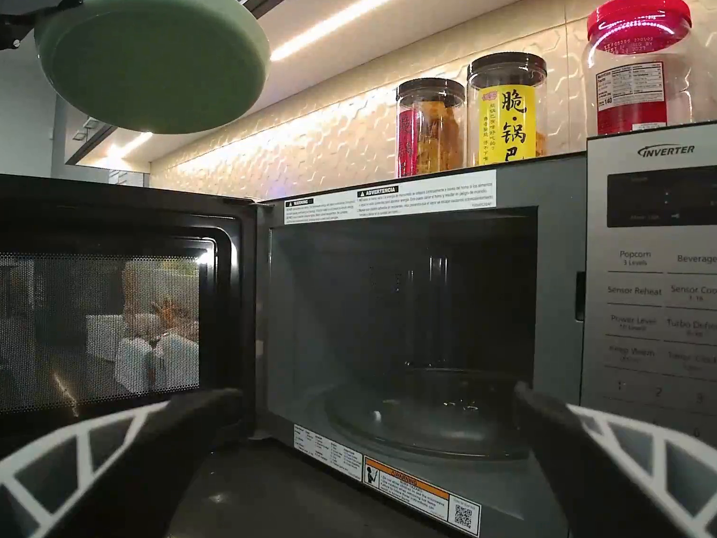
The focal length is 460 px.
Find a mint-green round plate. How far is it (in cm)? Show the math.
Location: (158, 51)
Edge pixels: (39, 21), (264, 79)
Span in the image = √((264 - 39)² + (79 - 21)²) = 232 px
True span ≈ 16.7 cm
Distance = focal length · true span / span in the image = 460 · 16.7 / 232 = 33.1 cm
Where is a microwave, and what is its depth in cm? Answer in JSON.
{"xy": [377, 320], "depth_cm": 71.3}
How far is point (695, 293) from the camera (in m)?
0.215
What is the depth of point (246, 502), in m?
0.424
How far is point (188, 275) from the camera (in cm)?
51.1
